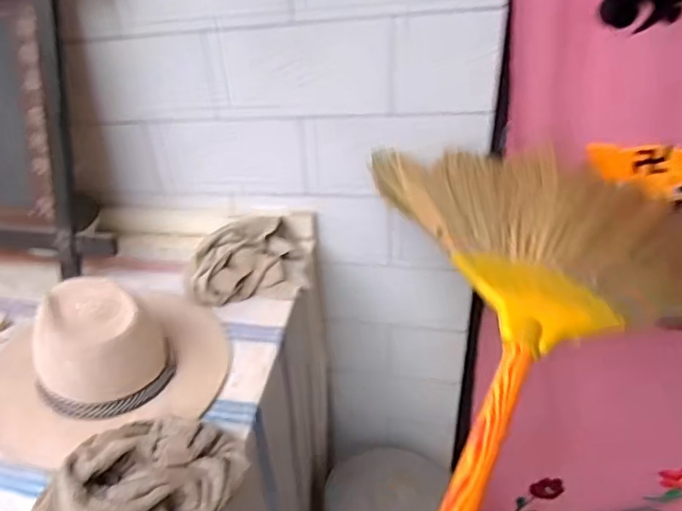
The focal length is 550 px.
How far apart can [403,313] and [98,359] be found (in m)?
0.590

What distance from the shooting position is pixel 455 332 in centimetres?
104.3

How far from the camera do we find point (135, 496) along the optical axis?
1.627ft

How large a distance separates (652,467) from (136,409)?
1085 mm

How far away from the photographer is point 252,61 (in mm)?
825

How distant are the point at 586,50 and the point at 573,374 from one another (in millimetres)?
713

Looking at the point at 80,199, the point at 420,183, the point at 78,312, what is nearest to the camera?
the point at 78,312

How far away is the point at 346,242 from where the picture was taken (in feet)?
3.191

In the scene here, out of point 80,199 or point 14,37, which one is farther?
point 80,199

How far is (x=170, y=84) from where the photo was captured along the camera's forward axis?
34.30 inches

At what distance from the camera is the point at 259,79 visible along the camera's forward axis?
33.11 inches

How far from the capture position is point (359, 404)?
1227 millimetres

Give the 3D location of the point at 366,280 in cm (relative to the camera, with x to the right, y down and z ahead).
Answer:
(3.8, 4.6, 102.7)

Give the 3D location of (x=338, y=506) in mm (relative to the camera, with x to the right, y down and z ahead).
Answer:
(-13, 475, 1046)

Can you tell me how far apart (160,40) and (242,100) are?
0.515 ft

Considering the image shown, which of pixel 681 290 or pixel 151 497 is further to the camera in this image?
pixel 681 290

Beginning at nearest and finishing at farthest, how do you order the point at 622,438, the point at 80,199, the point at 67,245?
the point at 67,245 < the point at 80,199 < the point at 622,438

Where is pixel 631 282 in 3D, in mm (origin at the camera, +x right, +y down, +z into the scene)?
(289, 29, 625)

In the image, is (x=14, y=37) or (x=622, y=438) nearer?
(x=14, y=37)

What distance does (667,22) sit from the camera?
71.5 cm

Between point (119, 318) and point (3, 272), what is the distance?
17.01 inches

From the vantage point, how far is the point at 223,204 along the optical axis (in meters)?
0.965

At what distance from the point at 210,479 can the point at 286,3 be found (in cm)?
62.0
